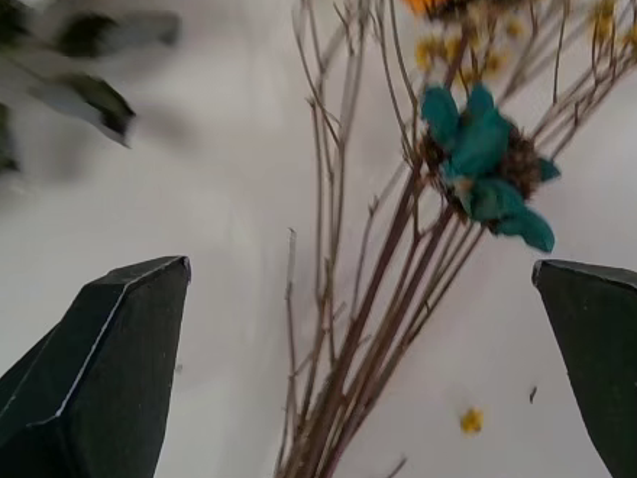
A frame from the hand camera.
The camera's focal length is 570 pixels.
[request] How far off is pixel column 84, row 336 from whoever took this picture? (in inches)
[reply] ~2.7 in
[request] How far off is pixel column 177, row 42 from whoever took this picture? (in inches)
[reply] ~8.4 in
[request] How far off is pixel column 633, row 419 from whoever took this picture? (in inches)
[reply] ~3.1 in
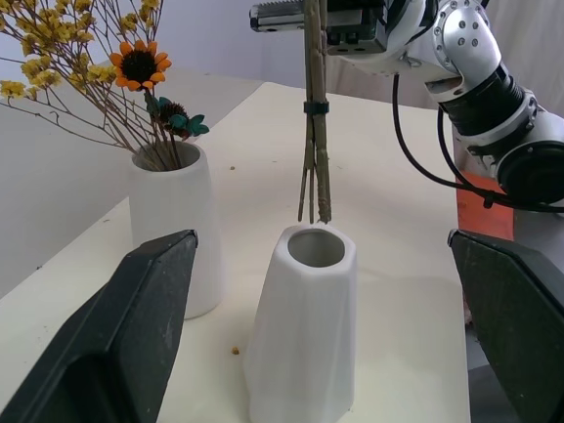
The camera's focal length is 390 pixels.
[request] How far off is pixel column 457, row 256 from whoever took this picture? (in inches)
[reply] ~4.0 in
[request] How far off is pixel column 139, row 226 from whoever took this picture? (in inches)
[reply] ~10.3 in
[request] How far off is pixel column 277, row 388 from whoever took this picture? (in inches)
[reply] ~8.4 in
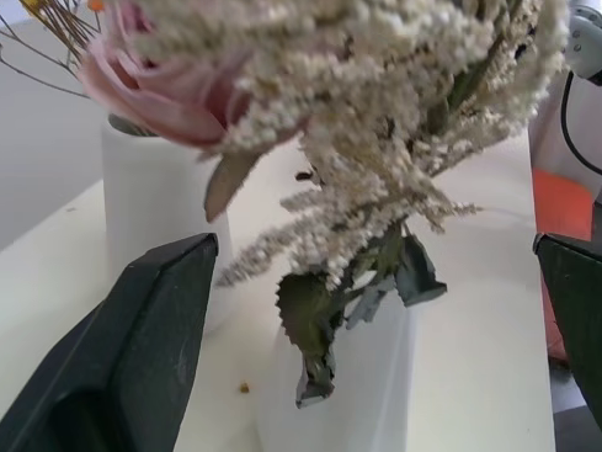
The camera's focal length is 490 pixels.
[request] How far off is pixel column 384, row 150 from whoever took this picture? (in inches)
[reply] ~4.0 in
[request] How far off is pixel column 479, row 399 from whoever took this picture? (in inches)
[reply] ~11.4 in
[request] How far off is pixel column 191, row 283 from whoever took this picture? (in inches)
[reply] ~3.5 in
